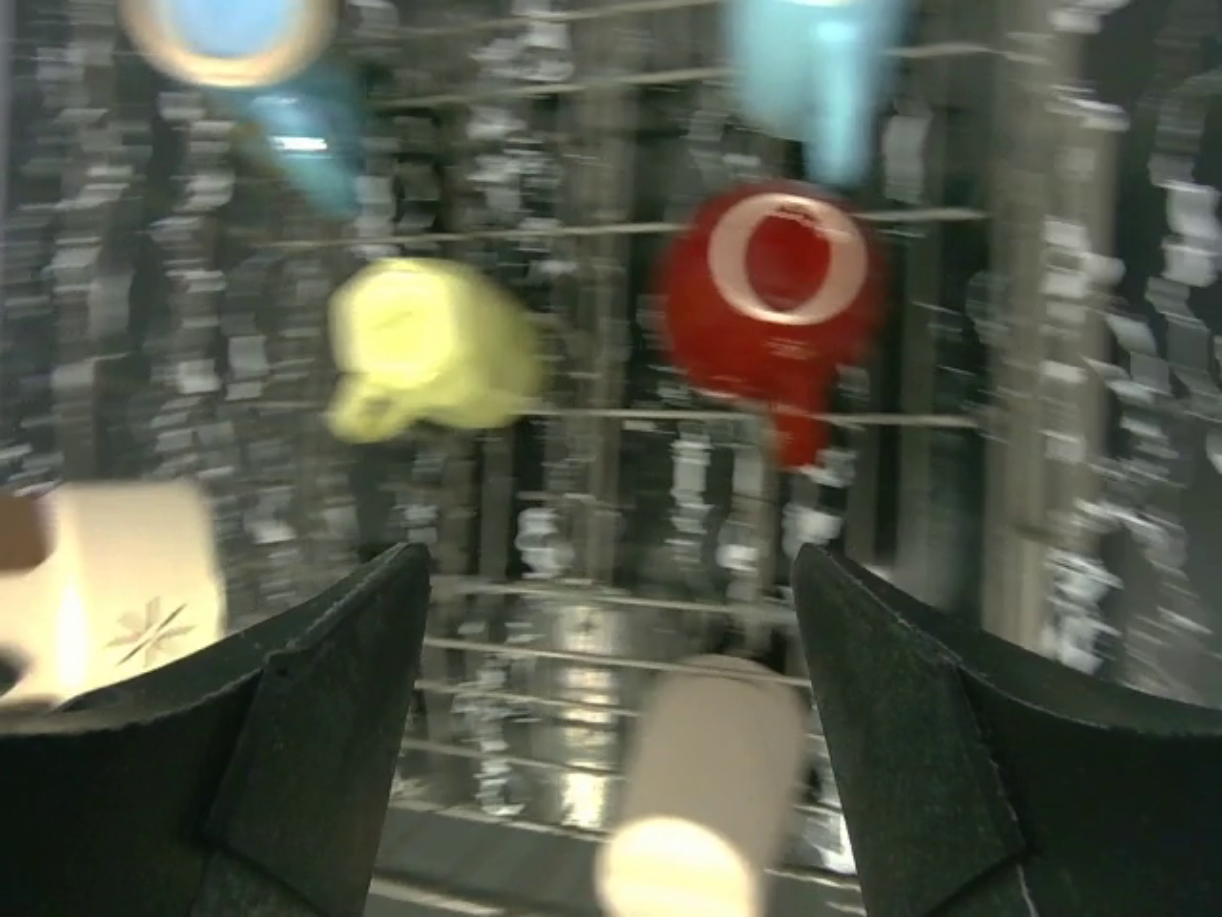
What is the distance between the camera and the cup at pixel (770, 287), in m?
It's about 0.318 m away.
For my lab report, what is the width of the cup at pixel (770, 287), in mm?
Probably around 98 mm.
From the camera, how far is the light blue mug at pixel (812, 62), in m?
The depth is 0.330 m.
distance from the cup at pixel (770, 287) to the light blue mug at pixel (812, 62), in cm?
My estimate is 10.6 cm.
